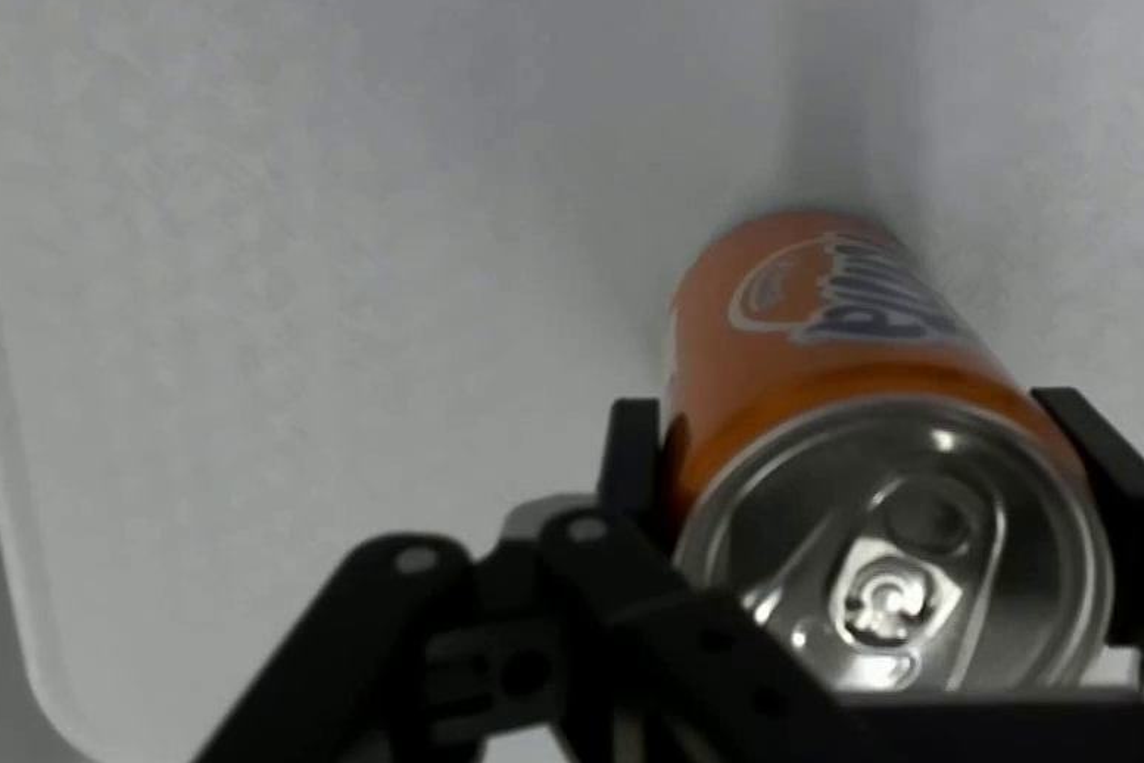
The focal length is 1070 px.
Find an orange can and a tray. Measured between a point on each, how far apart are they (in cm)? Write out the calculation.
Orange can: pixel (882, 510), depth ≈ 13.7 cm
Tray: pixel (280, 112), depth ≈ 22.0 cm
Gap in the image plane ≈ 12.5 cm
Depth gap = 22.0 - 13.7 = 8.3 cm
Total distance = √(gap in the image plane² + depth gap²) = √(12.5² + 8.3²) = 15.0 cm
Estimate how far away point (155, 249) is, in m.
0.231
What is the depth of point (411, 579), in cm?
11.1
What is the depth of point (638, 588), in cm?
10.8
